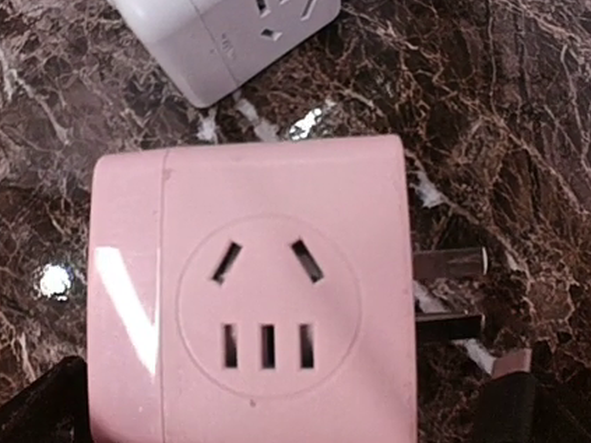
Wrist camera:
From the wrist camera's point of view, how high or low is the plug relative to the gripper's aim? 3.2 centimeters up
Let me know the depth of the plug. ~7.5 centimeters
How much lateral travel brings the tool tip in line with the plug? 0.7 centimeters left
